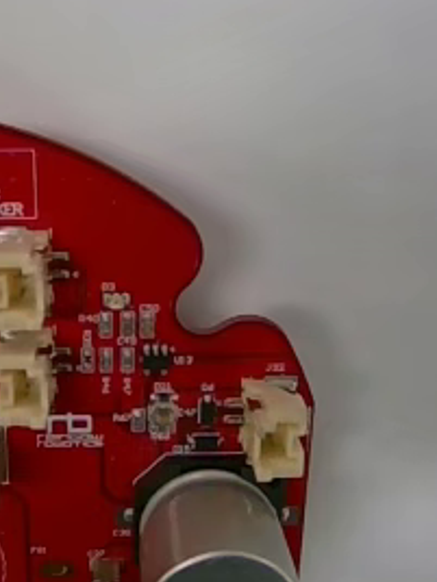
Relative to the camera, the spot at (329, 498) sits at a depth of 0.116m.
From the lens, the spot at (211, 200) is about 0.101m away.
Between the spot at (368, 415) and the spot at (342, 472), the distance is 0.009m.
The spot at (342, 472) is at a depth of 0.115m.
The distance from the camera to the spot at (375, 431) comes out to 0.114m.
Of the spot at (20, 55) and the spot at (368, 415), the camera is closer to the spot at (20, 55).
